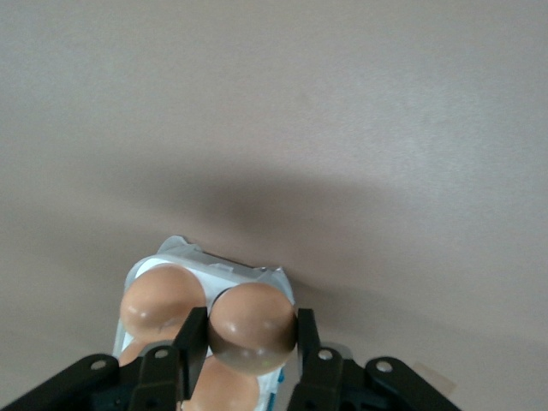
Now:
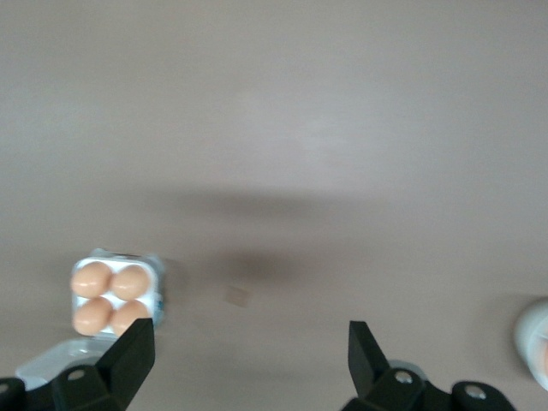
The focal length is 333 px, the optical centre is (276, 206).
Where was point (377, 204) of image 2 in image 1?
out of view
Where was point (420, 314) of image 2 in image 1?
out of view
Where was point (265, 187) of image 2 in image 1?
out of view
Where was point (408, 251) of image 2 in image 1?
out of view
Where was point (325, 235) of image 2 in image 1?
out of view
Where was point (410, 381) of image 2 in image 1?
on the gripper
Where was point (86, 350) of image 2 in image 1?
out of view
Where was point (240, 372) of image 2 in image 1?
out of view
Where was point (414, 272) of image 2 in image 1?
out of view
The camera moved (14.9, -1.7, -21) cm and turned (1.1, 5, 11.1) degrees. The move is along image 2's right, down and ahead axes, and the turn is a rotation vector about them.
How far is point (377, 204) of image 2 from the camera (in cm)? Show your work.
In image 1: out of view, so can't triangulate
Depth by eye ≈ 40.9 cm
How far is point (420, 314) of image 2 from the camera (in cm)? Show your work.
In image 1: out of view, so can't triangulate
Depth by eye ≈ 42.2 cm
